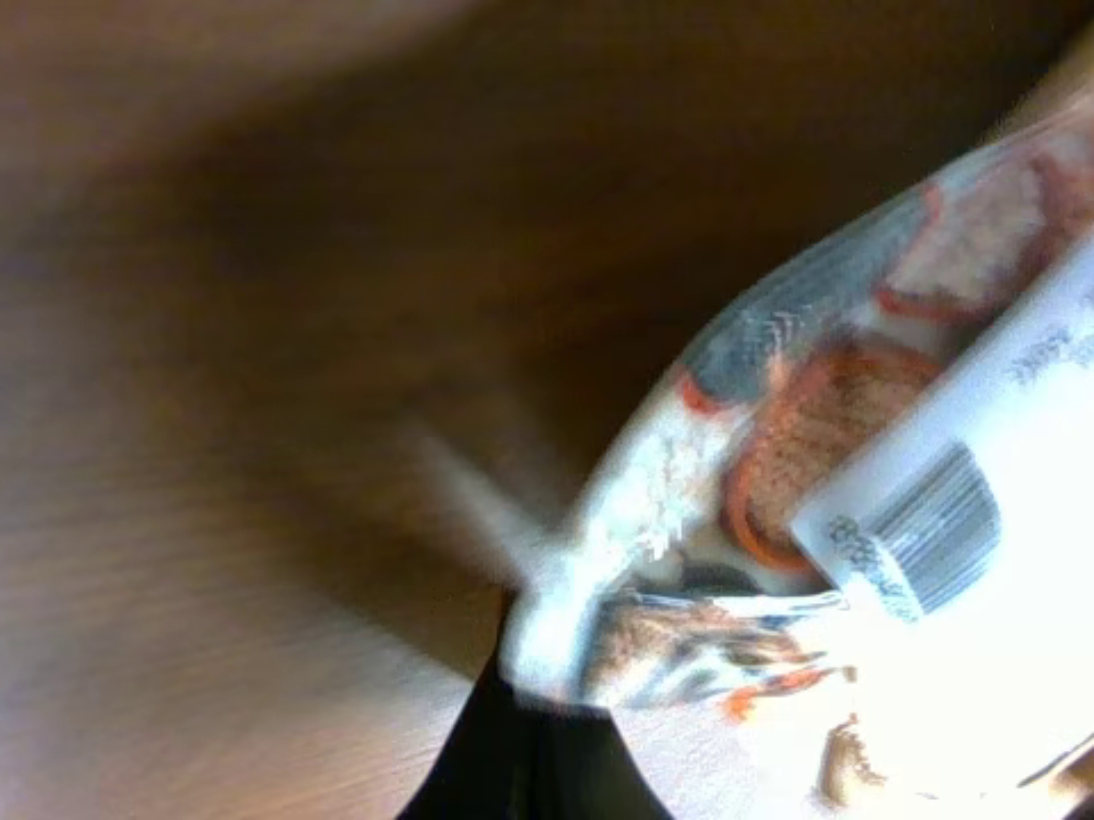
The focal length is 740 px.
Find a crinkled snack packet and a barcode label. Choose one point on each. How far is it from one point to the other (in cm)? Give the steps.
Crinkled snack packet: at (931, 465), depth ≈ 7.0 cm
Barcode label: at (935, 527), depth ≈ 7.2 cm
Gap across the image ≈ 0.6 cm
Depth gap = 7.2 - 7.0 = 0.2 cm
Straight-line distance = sqrt(gap across the image^2 + depth gap^2) = sqrt(0.6^2 + 0.2^2) = 0.6 cm
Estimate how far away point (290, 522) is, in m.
0.072
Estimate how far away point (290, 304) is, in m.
0.061
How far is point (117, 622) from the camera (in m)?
0.071
